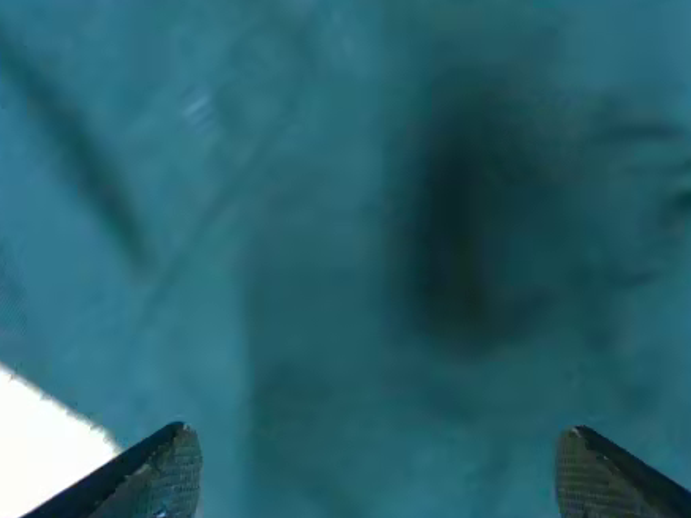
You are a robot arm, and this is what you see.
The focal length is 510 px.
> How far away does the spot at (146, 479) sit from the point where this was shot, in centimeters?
7.6cm
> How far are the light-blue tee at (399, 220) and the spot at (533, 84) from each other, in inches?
2.0in
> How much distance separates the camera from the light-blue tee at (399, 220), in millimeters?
144mm
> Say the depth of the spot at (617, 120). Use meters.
0.133m
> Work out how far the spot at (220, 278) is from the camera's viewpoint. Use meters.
0.154m
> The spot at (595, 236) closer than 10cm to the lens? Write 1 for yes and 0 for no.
0
